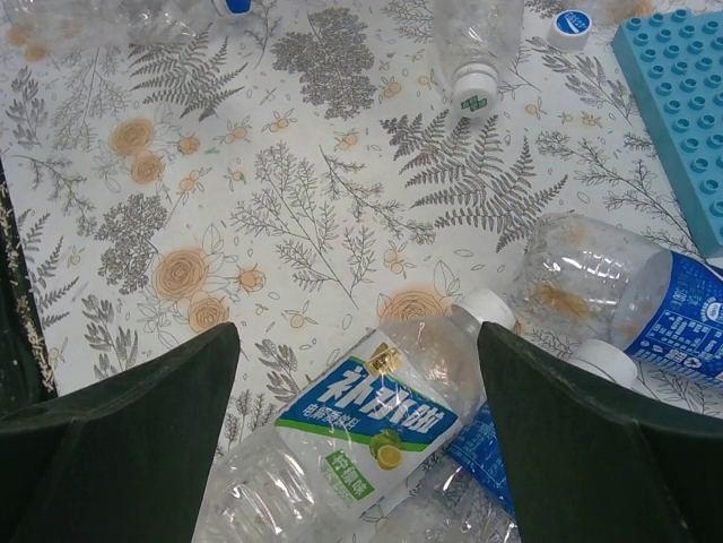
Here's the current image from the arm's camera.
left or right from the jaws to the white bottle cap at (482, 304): right
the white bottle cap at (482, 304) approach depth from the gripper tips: 5.9 cm
